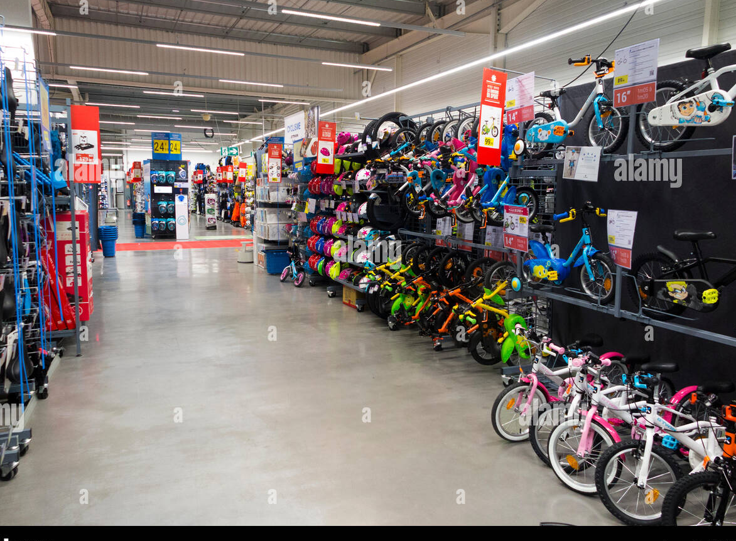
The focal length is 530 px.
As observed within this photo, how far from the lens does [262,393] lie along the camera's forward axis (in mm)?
4698

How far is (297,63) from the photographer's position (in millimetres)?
17952

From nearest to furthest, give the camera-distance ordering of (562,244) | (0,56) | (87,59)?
(0,56) → (562,244) → (87,59)

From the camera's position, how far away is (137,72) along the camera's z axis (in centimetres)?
1415

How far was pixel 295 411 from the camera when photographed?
4.30m

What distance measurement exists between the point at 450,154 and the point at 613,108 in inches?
78.3

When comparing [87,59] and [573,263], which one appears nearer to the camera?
[573,263]

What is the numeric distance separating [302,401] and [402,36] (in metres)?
14.1

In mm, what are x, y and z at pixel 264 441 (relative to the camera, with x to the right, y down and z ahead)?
(-739, 1225, 3774)

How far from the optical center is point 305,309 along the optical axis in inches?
318

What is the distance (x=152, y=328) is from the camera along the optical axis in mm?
6837

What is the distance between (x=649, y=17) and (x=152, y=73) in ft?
40.1

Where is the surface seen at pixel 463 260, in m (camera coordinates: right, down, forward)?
(1.13, -0.12, 6.27)

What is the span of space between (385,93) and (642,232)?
12.0 meters

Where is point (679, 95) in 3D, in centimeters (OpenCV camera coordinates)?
(200, -112, 343)

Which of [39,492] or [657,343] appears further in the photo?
[657,343]

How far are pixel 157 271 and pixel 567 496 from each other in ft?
33.6

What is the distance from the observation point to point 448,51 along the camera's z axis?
14190 millimetres

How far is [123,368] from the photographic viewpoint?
5.34 meters

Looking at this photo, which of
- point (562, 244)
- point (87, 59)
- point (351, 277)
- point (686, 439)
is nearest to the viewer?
point (686, 439)

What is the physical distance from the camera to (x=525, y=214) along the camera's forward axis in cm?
457

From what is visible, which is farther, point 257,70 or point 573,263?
point 257,70

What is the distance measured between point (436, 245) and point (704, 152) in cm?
374
